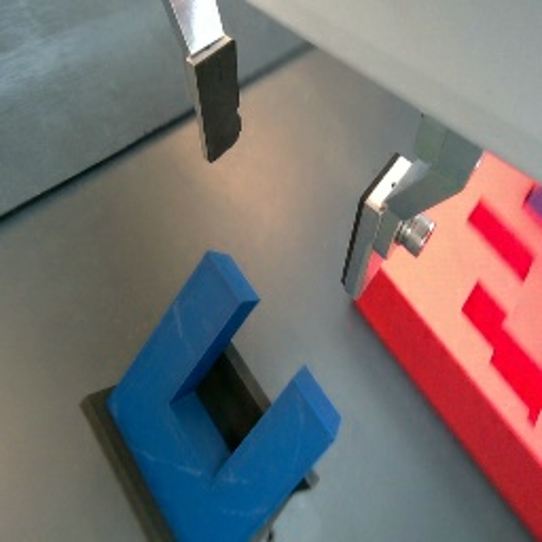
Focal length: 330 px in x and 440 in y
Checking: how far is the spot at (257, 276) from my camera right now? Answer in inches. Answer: about 11.5 inches
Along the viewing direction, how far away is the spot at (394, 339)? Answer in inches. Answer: about 10.9 inches
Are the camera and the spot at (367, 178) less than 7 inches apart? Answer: no
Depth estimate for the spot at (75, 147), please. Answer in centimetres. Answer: about 28.5 centimetres
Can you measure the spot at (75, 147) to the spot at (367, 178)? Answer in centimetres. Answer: about 28.9 centimetres
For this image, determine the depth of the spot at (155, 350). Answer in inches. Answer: about 7.6 inches
